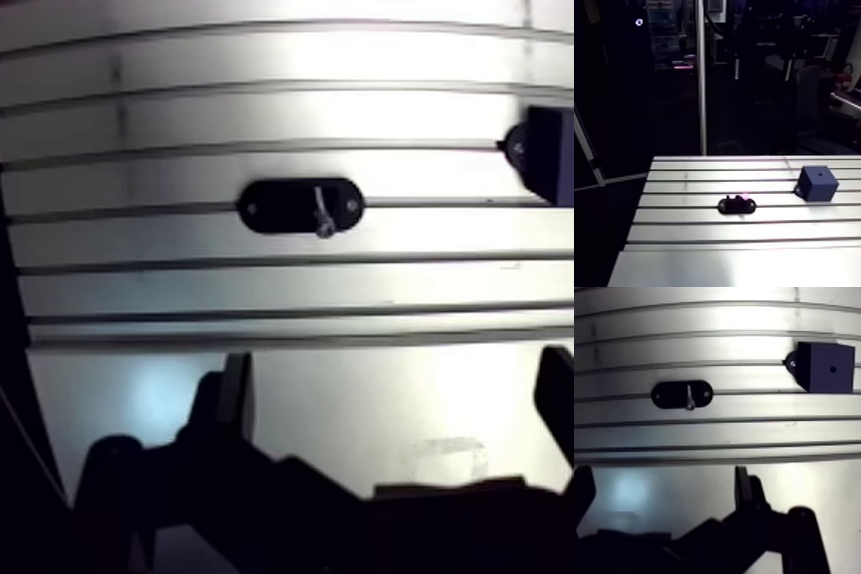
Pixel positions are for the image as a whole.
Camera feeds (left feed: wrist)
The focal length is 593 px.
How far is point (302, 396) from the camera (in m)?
0.553
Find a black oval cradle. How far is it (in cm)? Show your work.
Location: (266, 208)
Edge pixels: (234, 207), (365, 207)
Span in pixels = 365 - 234 = 131 px
Physical span ≈ 10.8 cm
Distance = focal length × physical span / span in pixels = 593 × 10.8 / 131 = 48.9 cm
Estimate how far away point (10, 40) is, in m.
0.435
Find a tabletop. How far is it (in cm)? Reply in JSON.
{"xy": [415, 292], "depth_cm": 52.5}
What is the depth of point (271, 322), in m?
0.536
